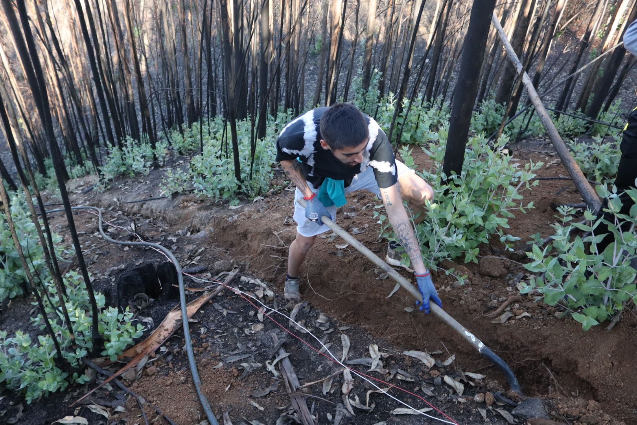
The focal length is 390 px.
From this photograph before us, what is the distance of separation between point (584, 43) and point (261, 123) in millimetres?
4340

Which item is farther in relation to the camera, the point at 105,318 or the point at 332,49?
the point at 332,49

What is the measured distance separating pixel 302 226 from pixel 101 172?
192 inches

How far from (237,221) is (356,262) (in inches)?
57.6

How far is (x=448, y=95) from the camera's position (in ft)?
43.7

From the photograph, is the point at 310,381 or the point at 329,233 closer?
the point at 310,381

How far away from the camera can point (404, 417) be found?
2059 millimetres

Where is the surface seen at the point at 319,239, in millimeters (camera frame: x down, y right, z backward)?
(248, 9, -3516)

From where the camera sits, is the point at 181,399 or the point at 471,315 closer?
the point at 181,399

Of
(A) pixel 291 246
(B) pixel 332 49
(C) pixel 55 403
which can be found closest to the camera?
(C) pixel 55 403

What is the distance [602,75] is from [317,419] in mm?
5745

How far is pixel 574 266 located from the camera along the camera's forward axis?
255 centimetres

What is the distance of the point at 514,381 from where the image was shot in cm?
215

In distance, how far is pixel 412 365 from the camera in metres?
2.38

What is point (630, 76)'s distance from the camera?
1222 centimetres

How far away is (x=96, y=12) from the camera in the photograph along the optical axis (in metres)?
8.19

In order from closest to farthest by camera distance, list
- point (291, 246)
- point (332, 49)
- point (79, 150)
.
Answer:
point (291, 246)
point (332, 49)
point (79, 150)

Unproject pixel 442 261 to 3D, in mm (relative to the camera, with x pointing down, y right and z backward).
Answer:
(355, 889, -2785)

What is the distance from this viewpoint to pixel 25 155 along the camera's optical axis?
174cm

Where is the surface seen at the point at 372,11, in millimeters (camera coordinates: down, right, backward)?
(-3268, 874, -6309)

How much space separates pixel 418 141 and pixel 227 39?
246 cm

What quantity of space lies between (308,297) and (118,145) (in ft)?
14.8

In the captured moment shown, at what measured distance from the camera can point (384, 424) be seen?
202cm
